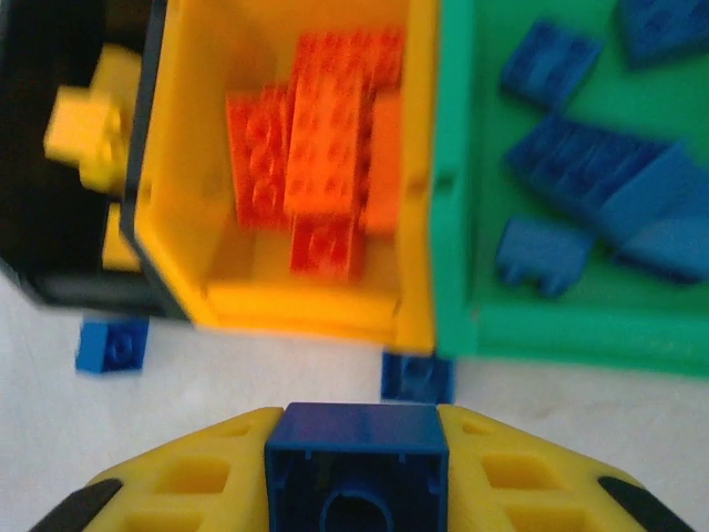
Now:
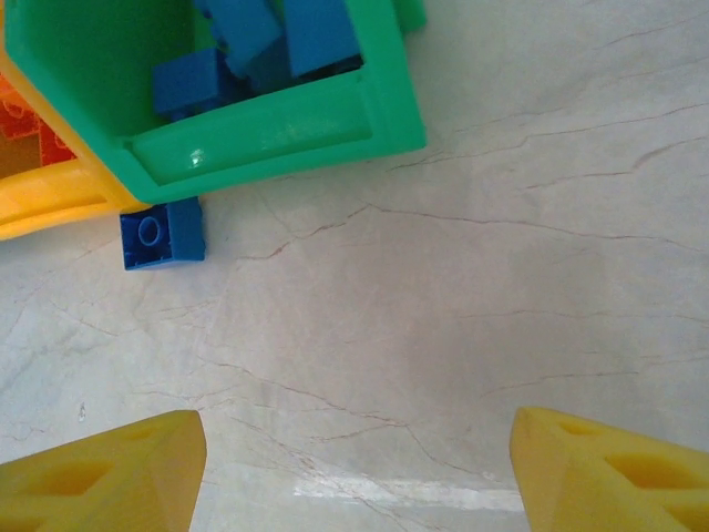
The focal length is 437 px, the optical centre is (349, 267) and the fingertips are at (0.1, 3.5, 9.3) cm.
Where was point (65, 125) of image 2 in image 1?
[426, 276]
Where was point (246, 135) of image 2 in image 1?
[611, 338]
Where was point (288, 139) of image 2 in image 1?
[655, 351]
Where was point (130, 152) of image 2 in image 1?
[476, 319]
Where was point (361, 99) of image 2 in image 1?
out of view
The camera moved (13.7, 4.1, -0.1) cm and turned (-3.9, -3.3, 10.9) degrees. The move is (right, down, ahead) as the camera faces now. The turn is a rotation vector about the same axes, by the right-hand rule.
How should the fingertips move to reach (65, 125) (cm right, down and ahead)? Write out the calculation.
In image 1: (426, 276)
Lens distortion: small
Without the rotation = (426, 276) rotated by (3.9, 3.3, -10.9) degrees = (450, 229)
Shift in x = 450 - 65 = 385 px
Pixels from centre = 450 - 349 = 101 px
Depth = (focal length * move right - pixels from centre * move ahead) / shift = (437 * 13.7 - 101 * (-0.1)) / 385 = (5986.9 - (-10.1)) / 385 = 5997 / 385 = 15.6 cm
Right of the camera ≈ -10.3 cm
Down from the camera ≈ -5.1 cm
From the fingertips = (right, down, depth) - fingertips = (-10.3, -5.1, 15.6) - (0.1, 3.5, 9.3) = (-10.4, -8.6, 6.3) cm
Between the fingers? no
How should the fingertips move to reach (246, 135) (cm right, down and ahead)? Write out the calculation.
In image 1: (611, 338)
Lens distortion: small
Without the rotation = (611, 338) rotated by (3.9, 3.3, -10.9) degrees = (651, 255)
Shift in x = 651 - 246 = 405 px
Pixels from centre = 651 - 349 = 302 px
Depth = (focal length * move right - pixels from centre * move ahead) / shift = (437 * 13.7 - 302 * (-0.1)) / 405 = (5986.9 - (-30.2)) / 405 = 6017.1 / 405 = 14.9 cm
Right of the camera = (x - centre x) * depth / focal length = (246 - 349) * 14.9 / 437 = -3.5 cm
Down from the camera = (y - centre y) * depth / focal length = (135 - 267) * 14.9 / 437 = -4.5 cm
From the fingertips = (right, down, depth) - fingertips = (-3.5, -4.5, 14.9) - (0.1, 3.5, 9.3) = (-3.6, -8.0, 5.6) cm
Between the fingers? no
